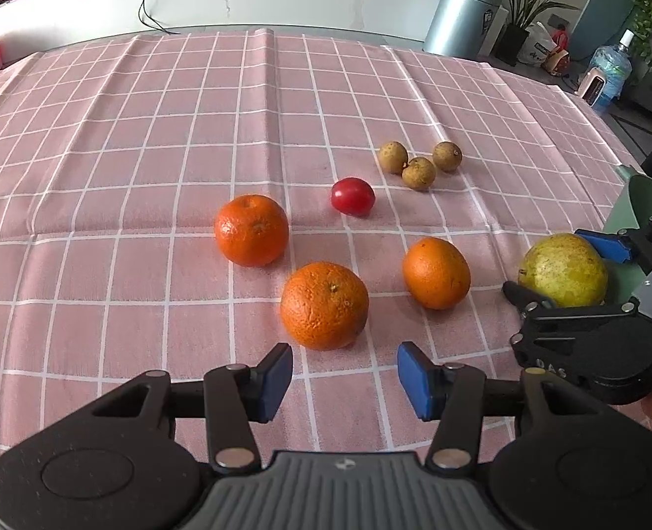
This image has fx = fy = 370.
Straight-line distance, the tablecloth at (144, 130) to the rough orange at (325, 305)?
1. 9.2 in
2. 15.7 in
1.
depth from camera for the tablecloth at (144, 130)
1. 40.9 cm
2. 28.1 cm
2.
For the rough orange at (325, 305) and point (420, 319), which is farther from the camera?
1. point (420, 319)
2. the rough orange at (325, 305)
1.
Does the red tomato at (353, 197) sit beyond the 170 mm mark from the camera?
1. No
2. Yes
2.
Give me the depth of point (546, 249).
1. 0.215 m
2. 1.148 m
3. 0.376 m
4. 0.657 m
1.
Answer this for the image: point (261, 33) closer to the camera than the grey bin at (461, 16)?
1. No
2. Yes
2.
